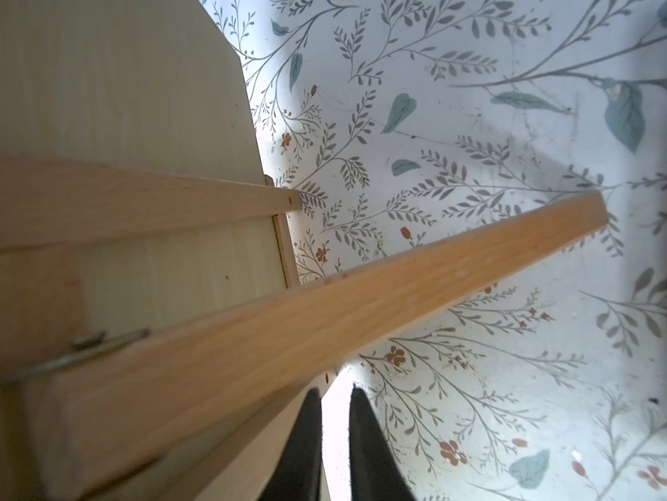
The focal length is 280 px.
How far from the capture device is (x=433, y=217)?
0.203 metres

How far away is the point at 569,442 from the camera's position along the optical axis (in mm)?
173

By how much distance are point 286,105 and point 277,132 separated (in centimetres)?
2.6

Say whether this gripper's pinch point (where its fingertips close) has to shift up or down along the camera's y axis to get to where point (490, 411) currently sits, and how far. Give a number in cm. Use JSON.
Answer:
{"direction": "down", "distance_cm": 5.7}

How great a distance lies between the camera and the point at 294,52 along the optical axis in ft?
0.855

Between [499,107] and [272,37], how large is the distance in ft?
0.731

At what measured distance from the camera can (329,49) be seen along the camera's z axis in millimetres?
239

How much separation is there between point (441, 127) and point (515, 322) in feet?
0.433

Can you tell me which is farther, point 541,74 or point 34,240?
point 541,74

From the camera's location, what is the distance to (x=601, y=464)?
166 millimetres

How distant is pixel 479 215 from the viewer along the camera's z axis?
0.186 meters

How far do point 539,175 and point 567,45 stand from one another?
67mm

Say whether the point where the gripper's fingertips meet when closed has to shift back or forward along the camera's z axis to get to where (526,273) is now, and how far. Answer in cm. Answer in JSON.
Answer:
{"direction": "forward", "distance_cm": 7.9}

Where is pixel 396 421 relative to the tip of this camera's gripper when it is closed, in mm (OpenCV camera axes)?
(51, 85, 143)

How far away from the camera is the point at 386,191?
0.222 metres

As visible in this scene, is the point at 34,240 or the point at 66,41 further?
the point at 66,41

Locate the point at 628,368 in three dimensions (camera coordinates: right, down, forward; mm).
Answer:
(164, 61, 154)

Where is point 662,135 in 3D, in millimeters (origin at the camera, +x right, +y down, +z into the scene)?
(166, -54, 137)

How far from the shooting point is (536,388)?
18.0cm

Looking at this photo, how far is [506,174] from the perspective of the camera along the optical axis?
0.576 ft

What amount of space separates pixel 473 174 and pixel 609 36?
3.47 inches

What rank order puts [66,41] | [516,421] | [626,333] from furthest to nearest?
[516,421] → [626,333] → [66,41]

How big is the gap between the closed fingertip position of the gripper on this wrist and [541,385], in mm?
158

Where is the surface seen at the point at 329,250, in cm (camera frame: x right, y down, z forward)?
(-0.4, -0.1, 26.1)

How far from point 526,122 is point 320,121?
0.522 feet

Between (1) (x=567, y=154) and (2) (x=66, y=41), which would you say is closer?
(2) (x=66, y=41)

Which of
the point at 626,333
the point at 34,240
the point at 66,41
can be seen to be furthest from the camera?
the point at 626,333
